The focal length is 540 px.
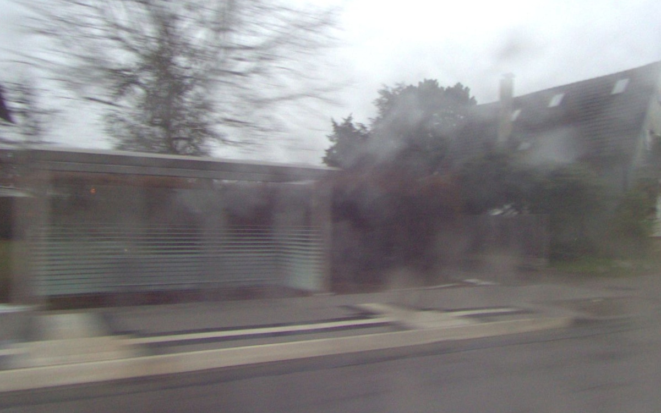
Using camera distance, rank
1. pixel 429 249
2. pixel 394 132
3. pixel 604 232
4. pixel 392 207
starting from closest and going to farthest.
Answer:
pixel 392 207, pixel 429 249, pixel 604 232, pixel 394 132

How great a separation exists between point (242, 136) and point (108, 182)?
4.05 meters

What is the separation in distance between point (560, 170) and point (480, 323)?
11976mm

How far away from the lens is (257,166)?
8.87m

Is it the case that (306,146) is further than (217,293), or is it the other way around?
(306,146)

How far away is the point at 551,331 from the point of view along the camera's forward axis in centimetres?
888

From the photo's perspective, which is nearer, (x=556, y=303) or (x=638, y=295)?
(x=556, y=303)

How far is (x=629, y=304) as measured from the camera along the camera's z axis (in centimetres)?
1069

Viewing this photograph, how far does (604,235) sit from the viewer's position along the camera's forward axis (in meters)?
22.7

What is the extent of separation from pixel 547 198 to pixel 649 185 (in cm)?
812

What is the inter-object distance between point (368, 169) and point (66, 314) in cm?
783

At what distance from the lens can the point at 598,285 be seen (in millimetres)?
13303

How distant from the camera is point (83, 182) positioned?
10024mm

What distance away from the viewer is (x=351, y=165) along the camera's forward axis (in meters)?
13.8

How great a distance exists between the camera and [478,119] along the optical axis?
35.7 metres

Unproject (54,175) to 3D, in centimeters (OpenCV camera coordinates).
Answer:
(-507, -55, 989)

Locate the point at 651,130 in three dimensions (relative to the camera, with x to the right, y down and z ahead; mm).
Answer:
(15709, -3556, 26869)

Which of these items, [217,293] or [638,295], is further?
[638,295]

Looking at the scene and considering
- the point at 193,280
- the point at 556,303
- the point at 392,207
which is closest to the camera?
the point at 193,280

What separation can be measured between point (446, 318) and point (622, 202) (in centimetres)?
1771

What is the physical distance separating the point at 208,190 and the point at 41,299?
344 cm

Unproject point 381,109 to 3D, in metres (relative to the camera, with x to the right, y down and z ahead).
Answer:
(4.71, -8.63, 50.65)

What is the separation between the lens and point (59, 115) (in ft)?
48.8
